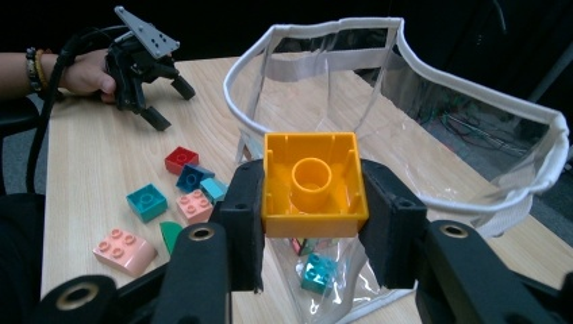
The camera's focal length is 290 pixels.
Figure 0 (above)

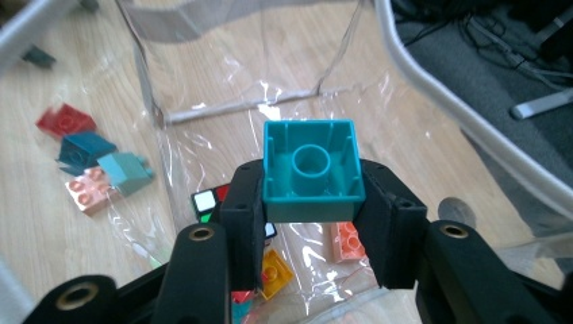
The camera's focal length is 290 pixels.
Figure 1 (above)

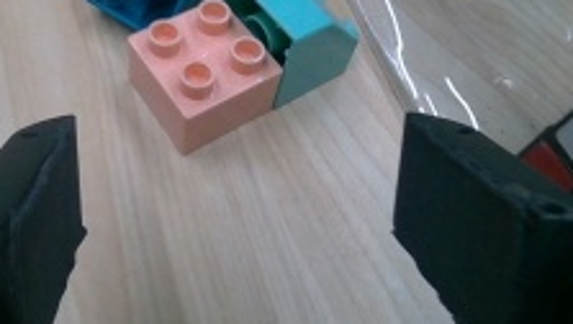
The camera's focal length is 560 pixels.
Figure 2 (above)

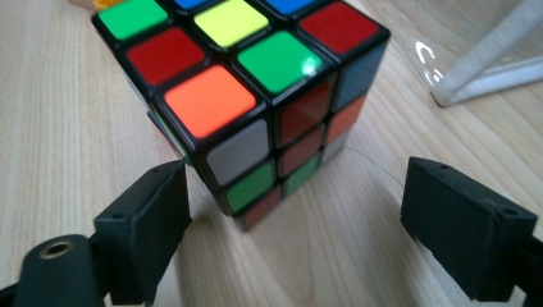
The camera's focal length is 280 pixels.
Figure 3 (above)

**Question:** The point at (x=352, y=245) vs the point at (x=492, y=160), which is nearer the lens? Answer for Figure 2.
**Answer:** Of the point at (x=352, y=245) and the point at (x=492, y=160), the camera is closer to the point at (x=492, y=160).

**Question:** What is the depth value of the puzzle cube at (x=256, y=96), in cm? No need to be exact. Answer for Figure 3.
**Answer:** The range from the camera to the puzzle cube at (x=256, y=96) is 6 centimeters.

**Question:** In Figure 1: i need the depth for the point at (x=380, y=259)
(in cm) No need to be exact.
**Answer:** The distance from the camera to the point at (x=380, y=259) is 7 centimeters.

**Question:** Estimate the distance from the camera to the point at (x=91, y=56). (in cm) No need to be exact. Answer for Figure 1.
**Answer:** Looking through the camera, the point at (x=91, y=56) is about 34 centimeters away.

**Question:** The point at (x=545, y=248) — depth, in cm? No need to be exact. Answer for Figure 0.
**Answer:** The point at (x=545, y=248) lies at roughly 40 centimeters from the camera.

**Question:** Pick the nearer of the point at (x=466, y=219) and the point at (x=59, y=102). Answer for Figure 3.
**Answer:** Of the point at (x=466, y=219) and the point at (x=59, y=102), the shallower in depth is the point at (x=466, y=219).

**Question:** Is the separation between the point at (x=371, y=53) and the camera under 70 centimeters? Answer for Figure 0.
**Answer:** Yes

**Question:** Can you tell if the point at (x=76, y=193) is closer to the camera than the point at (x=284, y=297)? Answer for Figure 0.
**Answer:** No

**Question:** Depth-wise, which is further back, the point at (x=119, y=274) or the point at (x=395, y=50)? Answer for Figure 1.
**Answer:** Between the point at (x=119, y=274) and the point at (x=395, y=50), the one lying at greater depth is the point at (x=119, y=274).

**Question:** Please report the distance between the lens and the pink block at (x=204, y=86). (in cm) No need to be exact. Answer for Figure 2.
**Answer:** The pink block at (x=204, y=86) sits 14 centimeters from the camera.

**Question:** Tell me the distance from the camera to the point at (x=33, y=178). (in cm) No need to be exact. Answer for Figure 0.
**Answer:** The photo places the point at (x=33, y=178) at a depth of 48 centimeters.

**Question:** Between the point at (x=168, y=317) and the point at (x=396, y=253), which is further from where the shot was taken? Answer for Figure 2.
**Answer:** Of the point at (x=396, y=253) and the point at (x=168, y=317), the one farther from the camera is the point at (x=396, y=253).

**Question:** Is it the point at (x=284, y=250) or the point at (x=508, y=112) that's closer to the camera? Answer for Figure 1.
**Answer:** Of the point at (x=284, y=250) and the point at (x=508, y=112), the lower depth value goes to the point at (x=284, y=250).

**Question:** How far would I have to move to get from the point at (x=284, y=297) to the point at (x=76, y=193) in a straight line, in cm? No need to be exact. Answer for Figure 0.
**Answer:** The point at (x=284, y=297) and the point at (x=76, y=193) are 27 centimeters apart.

